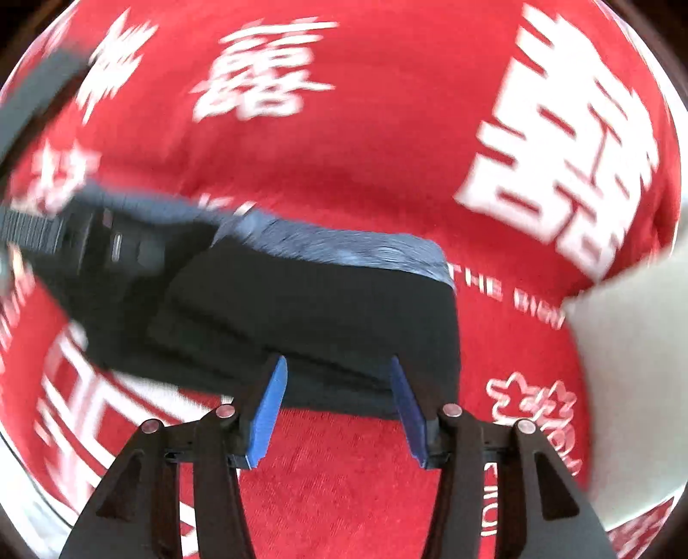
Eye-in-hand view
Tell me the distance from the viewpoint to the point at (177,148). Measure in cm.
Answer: Roughly 29.0 cm.
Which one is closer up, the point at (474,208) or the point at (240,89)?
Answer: The point at (240,89).
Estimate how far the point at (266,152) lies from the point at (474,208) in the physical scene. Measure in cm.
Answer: Roughly 26.9 cm.
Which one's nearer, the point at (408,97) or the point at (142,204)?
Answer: The point at (408,97).
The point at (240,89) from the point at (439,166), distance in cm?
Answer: Roughly 25.0 cm.
